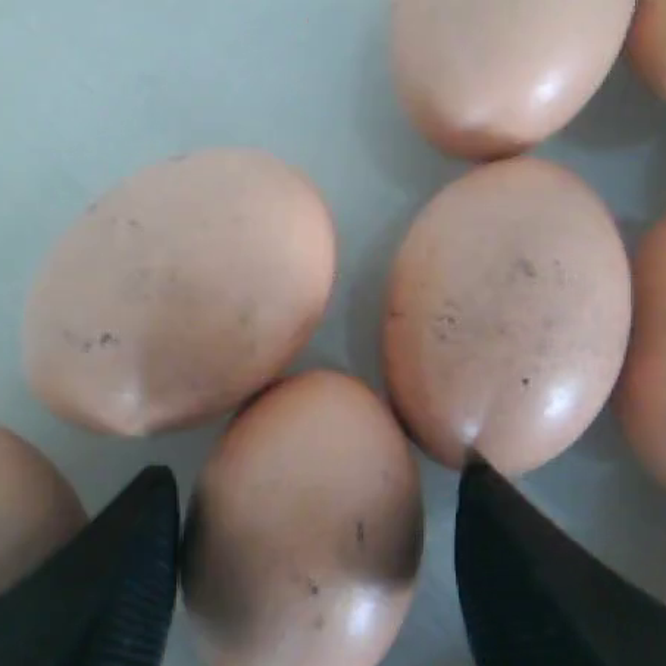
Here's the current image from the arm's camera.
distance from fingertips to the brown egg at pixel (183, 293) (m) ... 0.04
